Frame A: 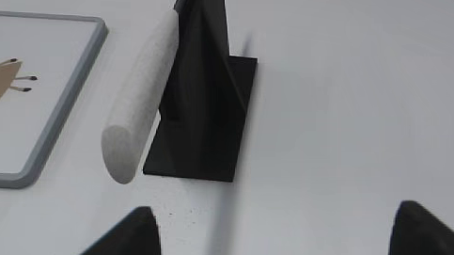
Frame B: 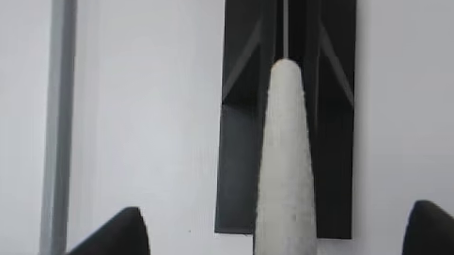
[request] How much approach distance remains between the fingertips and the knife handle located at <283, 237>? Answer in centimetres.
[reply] 0.7 cm.
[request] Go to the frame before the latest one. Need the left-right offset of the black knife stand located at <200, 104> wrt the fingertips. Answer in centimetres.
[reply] Left: 5.8 cm.
